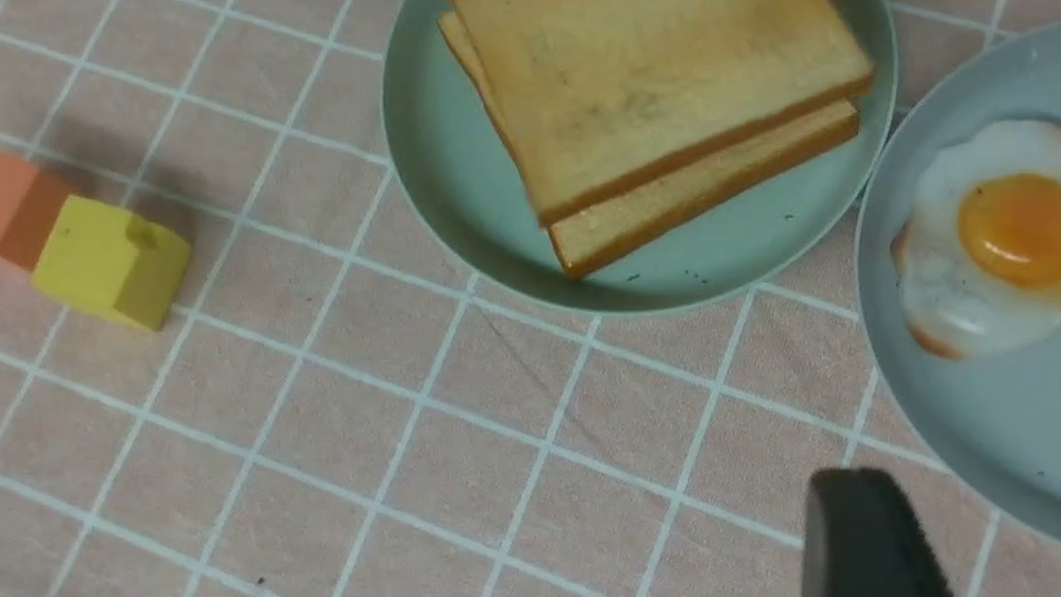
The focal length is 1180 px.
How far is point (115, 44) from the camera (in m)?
0.49
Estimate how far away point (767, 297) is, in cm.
41.0
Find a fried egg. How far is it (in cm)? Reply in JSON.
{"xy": [1014, 229], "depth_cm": 39.3}
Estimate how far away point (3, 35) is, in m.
0.50
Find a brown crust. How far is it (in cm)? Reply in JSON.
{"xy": [835, 135], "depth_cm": 41.3}
